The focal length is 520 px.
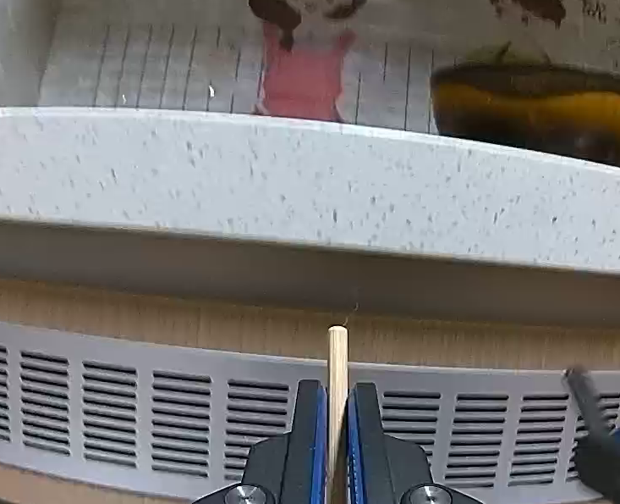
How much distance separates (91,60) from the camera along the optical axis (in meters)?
0.817

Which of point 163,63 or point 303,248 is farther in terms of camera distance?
point 163,63

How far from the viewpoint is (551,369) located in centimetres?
25.2

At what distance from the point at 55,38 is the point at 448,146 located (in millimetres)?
861

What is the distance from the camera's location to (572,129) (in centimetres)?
46.4

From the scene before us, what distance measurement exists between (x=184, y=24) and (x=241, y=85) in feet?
0.516

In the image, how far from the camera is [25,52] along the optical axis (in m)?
0.735

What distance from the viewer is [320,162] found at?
0.736 ft

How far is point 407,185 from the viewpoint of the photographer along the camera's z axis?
226 millimetres

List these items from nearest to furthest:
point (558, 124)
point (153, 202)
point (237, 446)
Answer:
1. point (153, 202)
2. point (237, 446)
3. point (558, 124)

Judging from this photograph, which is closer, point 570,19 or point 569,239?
point 569,239

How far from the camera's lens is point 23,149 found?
0.218 m

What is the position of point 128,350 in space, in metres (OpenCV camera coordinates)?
(-0.089, 0.048, 0.243)

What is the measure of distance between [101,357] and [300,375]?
0.329ft

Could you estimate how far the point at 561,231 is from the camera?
22.9 cm

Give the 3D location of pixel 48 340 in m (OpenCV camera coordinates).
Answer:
(-0.134, 0.045, 0.242)

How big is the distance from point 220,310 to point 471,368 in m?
0.128

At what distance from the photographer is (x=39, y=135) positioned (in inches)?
8.61

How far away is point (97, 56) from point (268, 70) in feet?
1.010

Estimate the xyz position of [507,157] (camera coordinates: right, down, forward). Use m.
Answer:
(0.092, -0.044, 0.228)

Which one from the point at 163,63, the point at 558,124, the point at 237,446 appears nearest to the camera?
the point at 237,446

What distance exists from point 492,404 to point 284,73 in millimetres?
702

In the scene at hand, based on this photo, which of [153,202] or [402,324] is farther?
[402,324]
